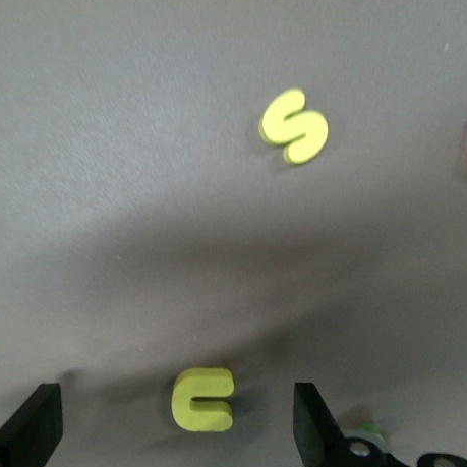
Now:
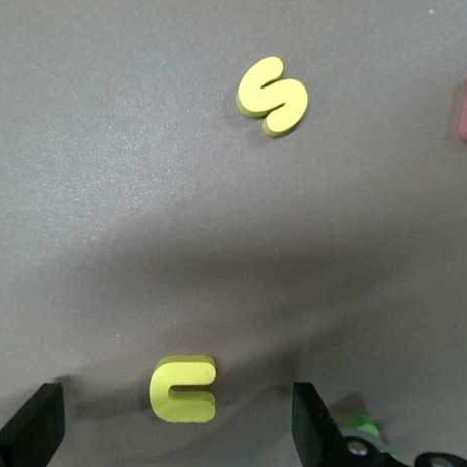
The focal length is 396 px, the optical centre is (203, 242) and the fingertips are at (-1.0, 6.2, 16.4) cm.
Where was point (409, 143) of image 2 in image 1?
[421, 173]
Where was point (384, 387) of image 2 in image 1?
[389, 397]
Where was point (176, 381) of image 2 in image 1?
[197, 394]
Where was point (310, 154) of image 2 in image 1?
[328, 181]
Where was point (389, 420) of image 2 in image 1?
[393, 429]
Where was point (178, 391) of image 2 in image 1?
[198, 402]
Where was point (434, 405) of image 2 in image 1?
[437, 415]
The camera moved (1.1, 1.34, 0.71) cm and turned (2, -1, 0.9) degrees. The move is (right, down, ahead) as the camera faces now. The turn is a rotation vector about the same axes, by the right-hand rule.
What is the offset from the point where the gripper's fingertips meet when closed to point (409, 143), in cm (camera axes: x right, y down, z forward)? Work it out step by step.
Match in image 1: (421, 173)
Lens distortion: small
Corrected for the turn = (421, 173) rotated by (-2, 1, -0.9) degrees = (428, 183)
Parallax in y = 183 - 143 = 40 px
Pixels from centre = 183 - 242 = -59 px
Depth = (focal length × move down - pixels from centre × move ahead) / parallax = (396 × 1.34 - (-59) × 0.71) / 40 = (530.64 - (-41.89)) / 40 = 572.53 / 40 = 14.3 cm
Right of the camera = (x - centre x) × depth / focal length = (409 - 203) × 14.3 / 396 = 7.4 cm
Down from the camera = (y - centre y) × depth / focal length = (143 - 242) × 14.3 / 396 = -3.6 cm
From the fingertips = (right, down, depth) - fingertips = (7.4, -3.6, 14.3) - (-1.0, 6.2, 16.4) = (8.4, -9.8, -2.1) cm
Between the fingers? no
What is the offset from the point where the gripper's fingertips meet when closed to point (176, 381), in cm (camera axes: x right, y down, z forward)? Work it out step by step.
Match in image 1: (197, 394)
Lens distortion: small
Corrected for the turn = (197, 394) rotated by (-2, 1, -0.9) degrees = (206, 410)
Parallax in x = 206 - 176 = 30 px
Pixels from centre = 206 - 203 = 3 px
Depth = (focal length × move right - pixels from centre × move ahead) / parallax = (396 × 1.1 - 3 × 0.71) / 30 = (435.6 - 2.13) / 30 = 433.47 / 30 = 14.4 cm
Right of the camera = (x - centre x) × depth / focal length = (176 - 203) × 14.4 / 396 = -1.0 cm
Down from the camera = (y - centre y) × depth / focal length = (381 - 242) × 14.4 / 396 = 5.1 cm
From the fingertips = (right, down, depth) - fingertips = (-1.0, 5.1, 14.4) - (-1.0, 6.2, 16.4) = (0.0, -1.1, -2.0) cm
Between the fingers? maybe
